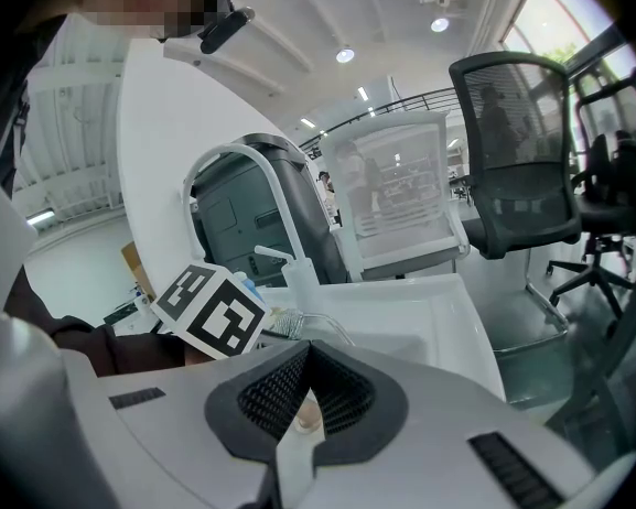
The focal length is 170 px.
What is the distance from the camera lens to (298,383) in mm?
85

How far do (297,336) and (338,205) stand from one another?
0.487 meters

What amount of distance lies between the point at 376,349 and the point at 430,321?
3.49 inches

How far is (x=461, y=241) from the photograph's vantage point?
521 millimetres

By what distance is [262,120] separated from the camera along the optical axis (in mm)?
2421

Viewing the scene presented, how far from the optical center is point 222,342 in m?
0.108

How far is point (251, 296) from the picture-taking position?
13.9 cm

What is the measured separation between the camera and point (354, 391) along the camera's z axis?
6.3 cm

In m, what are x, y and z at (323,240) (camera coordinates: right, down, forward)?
(0.024, -0.061, 0.728)

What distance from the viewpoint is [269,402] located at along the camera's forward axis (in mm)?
62

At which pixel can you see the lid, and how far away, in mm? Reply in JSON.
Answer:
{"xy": [320, 326], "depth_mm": 275}

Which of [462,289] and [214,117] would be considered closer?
[462,289]

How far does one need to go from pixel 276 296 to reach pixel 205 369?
1.228ft

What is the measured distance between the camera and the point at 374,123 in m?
0.415

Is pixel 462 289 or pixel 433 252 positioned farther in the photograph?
pixel 433 252

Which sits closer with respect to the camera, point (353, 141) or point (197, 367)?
point (197, 367)

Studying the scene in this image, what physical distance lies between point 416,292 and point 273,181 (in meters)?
0.296

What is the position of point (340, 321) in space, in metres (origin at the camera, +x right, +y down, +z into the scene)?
(0.038, 0.114, 0.270)
